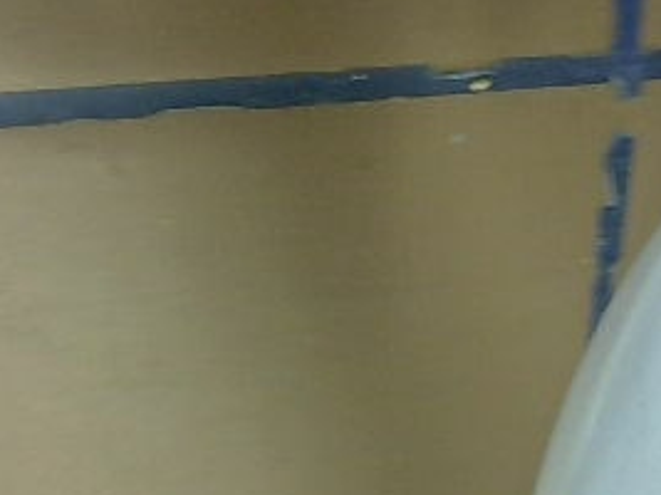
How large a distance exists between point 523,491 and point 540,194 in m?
0.106

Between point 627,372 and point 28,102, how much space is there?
0.685 ft

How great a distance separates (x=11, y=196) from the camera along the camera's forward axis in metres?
0.320

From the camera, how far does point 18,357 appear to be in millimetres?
336

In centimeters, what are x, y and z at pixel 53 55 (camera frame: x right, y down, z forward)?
(-7.2, -5.0, 30.9)

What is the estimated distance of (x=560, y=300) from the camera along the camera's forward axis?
362 mm

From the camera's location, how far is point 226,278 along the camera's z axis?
1.113ft

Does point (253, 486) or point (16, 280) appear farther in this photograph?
point (253, 486)

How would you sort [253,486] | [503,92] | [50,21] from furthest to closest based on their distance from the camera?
[253,486] → [503,92] → [50,21]

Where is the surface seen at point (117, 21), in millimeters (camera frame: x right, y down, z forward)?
(-55, -59, 309)

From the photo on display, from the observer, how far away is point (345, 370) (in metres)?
0.356

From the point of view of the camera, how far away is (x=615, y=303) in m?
0.150

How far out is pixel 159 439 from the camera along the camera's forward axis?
353 mm

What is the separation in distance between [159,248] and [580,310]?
0.134 m

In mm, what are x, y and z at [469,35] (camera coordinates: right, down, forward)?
(40, -60, 327)

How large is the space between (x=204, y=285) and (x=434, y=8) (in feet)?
0.339

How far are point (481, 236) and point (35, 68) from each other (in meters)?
0.136

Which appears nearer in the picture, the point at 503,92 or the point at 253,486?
the point at 503,92

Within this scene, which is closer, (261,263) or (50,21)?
(50,21)

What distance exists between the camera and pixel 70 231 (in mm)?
326

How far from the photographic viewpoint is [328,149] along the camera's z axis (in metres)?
0.331

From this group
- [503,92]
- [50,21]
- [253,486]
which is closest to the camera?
[50,21]

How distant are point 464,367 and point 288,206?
0.079 m
